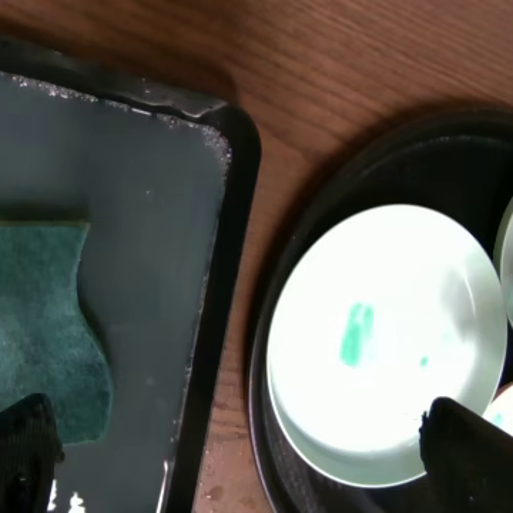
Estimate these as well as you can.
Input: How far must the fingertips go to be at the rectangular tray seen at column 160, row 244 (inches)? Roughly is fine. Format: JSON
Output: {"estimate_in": 7}
